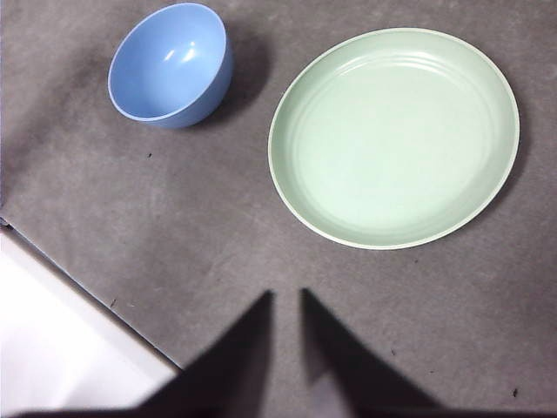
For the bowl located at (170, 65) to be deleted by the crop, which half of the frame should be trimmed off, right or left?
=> left
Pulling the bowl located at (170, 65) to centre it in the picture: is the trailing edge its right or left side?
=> left
